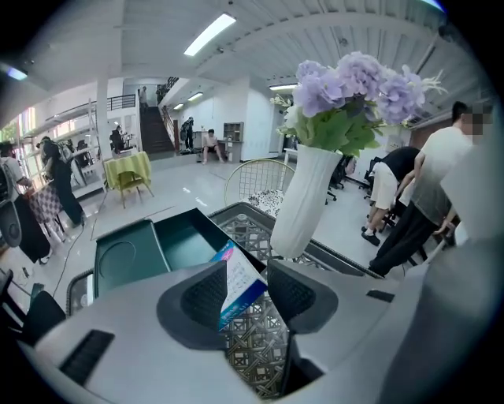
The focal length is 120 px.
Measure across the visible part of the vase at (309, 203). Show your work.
Actual span ≈ 7.4 cm
Edge pixels: (284, 196), (323, 208)
Apparent span = √((323 - 284)² + (208 - 196)²) = 41 px
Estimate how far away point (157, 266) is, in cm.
14.9
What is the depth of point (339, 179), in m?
1.69
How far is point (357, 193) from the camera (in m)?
2.62
